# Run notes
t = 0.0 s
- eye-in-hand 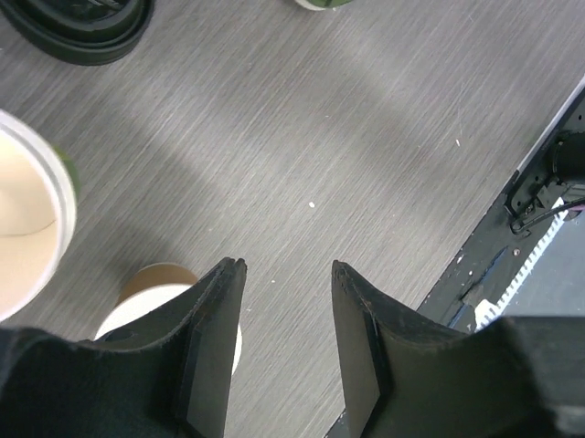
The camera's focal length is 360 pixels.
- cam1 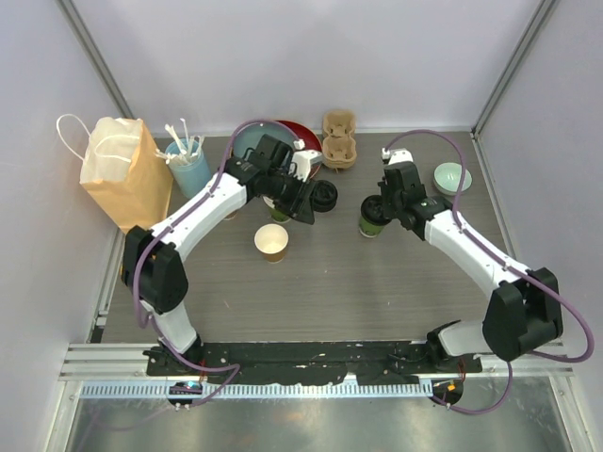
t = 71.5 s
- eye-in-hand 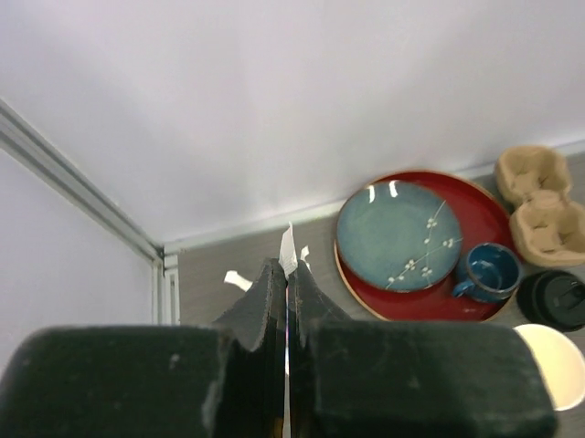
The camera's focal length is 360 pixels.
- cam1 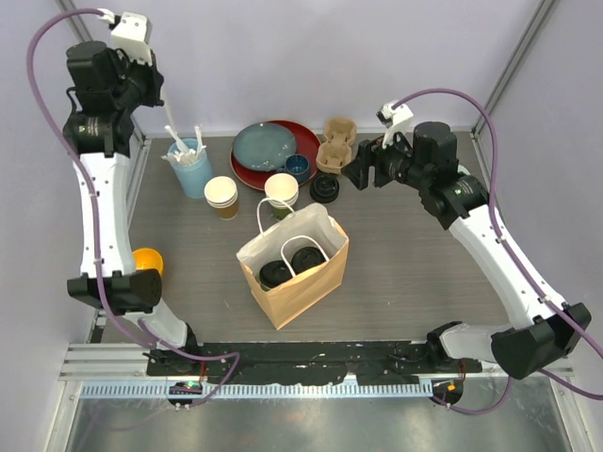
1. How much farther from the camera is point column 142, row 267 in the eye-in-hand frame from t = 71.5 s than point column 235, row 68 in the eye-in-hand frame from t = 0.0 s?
15.1 in
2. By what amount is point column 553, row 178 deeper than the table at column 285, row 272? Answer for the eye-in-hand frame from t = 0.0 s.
4.2 in
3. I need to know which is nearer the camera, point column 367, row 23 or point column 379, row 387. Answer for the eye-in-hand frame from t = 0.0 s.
point column 379, row 387
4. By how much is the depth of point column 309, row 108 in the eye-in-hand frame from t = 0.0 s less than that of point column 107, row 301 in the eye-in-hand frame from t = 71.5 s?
8.9 in
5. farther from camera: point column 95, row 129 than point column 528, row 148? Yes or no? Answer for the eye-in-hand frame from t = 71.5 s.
no
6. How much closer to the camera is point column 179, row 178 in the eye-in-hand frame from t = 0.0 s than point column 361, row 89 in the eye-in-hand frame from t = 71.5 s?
8.0 in
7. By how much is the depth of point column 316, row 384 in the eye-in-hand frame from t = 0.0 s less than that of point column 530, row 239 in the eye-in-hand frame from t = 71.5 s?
6.2 in
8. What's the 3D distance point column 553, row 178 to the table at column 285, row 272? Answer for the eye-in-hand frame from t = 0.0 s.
14.4 in
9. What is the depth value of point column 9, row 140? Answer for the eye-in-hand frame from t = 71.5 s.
16.2 in
